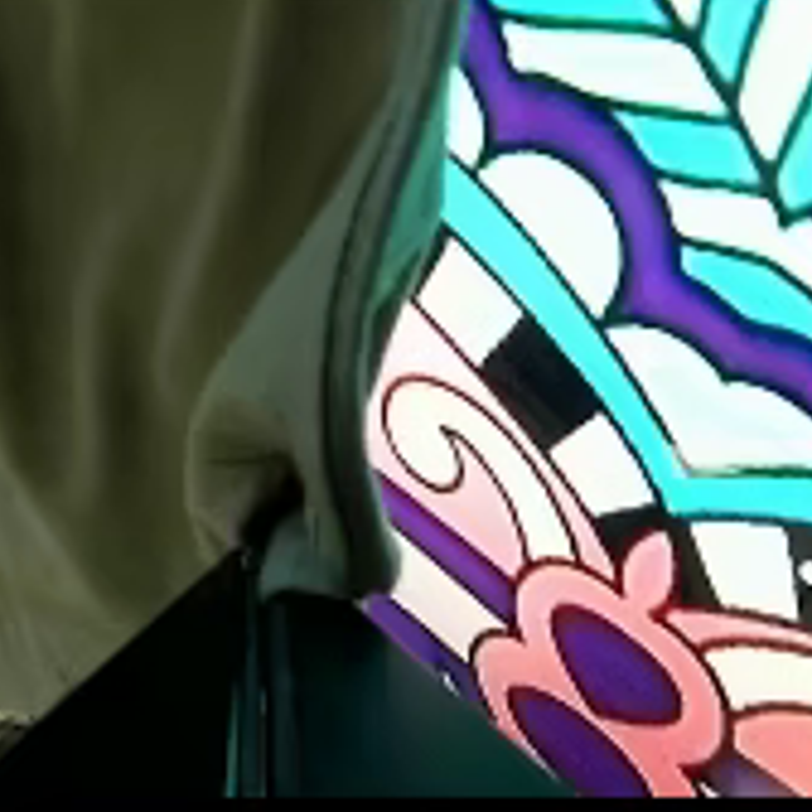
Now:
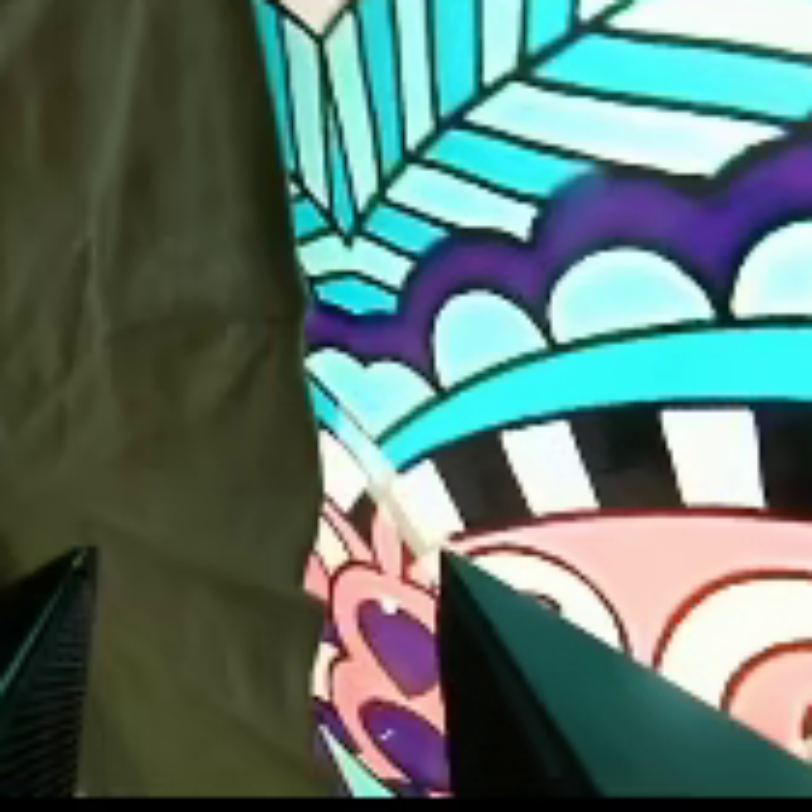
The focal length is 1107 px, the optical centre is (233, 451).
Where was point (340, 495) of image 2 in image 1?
[606, 499]
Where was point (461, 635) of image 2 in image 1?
on the gripper
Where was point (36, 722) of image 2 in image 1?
on the gripper
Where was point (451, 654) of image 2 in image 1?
on the gripper
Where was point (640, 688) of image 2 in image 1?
on the gripper
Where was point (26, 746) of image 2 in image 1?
on the gripper
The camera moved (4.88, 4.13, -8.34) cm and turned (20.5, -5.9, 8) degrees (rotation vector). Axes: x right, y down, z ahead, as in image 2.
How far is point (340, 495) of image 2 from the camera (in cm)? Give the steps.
Same point in image 1: (606, 499)
Lens distortion: small
Corrected for the turn = (606, 499) rotated by (-20.5, 5.9, -8) degrees = (807, 861)
Parallax in x = 807 − 340 = 467 px
Pixels from centre = 807 − 233 = 574 px
Depth = (focal length × move right − pixels from centre × move ahead) / parallax = (1107 × 4.88 − 574 × (-8.34)) / 467 = (5402.16 − (-4787.16)) / 467 = 10189.32 / 467 = 21.8 cm
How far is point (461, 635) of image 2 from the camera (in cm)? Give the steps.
Same point in image 1: it moves with the camera, so can't triangulate
Estimated depth ≈ 14.9 cm
